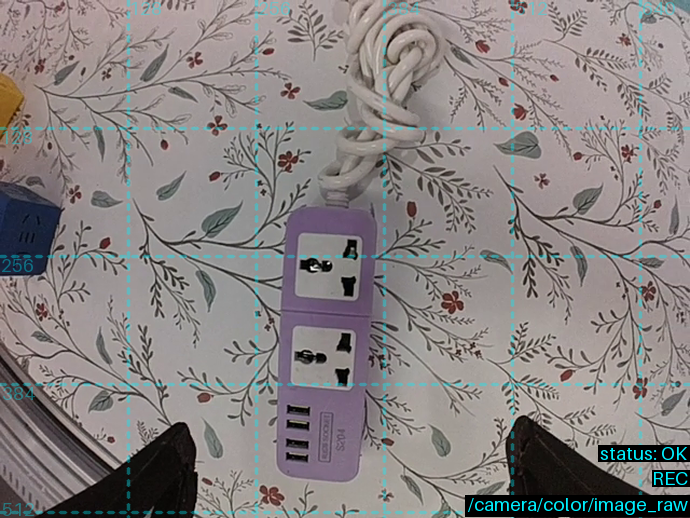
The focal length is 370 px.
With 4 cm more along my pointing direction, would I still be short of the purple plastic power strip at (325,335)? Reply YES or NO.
YES
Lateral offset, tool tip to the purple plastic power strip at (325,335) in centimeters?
left by 1.2 cm
